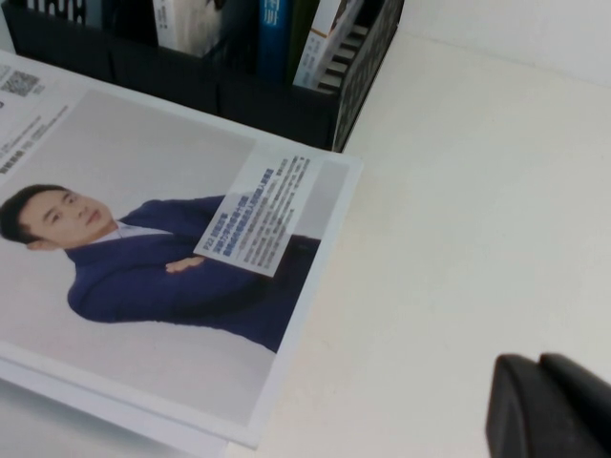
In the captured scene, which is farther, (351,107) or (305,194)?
(351,107)

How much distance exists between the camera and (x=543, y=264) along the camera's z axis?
0.435 metres

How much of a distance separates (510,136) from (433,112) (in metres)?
0.073

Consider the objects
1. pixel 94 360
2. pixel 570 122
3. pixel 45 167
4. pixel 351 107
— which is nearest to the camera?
pixel 94 360

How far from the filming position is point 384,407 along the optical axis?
350 mm

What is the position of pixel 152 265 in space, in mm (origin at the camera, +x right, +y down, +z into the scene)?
(-88, 13, 343)

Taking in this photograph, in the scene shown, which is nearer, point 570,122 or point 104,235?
point 104,235

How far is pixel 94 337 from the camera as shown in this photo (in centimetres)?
30.9

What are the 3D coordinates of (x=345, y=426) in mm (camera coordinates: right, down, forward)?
(27, 108, 340)

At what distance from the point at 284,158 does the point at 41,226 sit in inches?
6.54

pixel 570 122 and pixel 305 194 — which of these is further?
pixel 570 122

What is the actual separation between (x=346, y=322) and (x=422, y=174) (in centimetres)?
16.9

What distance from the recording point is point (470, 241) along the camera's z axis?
44.3cm

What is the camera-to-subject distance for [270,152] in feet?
1.357

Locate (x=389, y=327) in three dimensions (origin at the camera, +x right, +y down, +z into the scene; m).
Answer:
(0.060, 0.056, 0.386)

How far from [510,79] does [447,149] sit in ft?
0.471

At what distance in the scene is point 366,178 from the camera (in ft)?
1.570

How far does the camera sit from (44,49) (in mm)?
435

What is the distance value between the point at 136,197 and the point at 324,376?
167 millimetres

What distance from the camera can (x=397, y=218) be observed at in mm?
453

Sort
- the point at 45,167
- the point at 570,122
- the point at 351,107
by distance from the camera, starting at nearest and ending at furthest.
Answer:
1. the point at 45,167
2. the point at 351,107
3. the point at 570,122

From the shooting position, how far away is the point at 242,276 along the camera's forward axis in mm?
345

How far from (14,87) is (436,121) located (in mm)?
356
